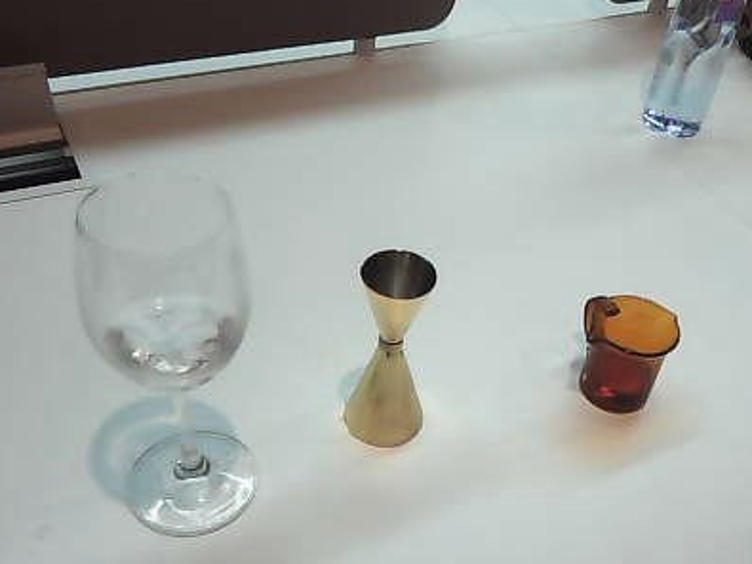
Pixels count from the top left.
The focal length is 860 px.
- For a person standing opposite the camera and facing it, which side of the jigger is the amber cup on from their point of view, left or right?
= left
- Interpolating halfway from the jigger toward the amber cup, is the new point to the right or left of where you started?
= right
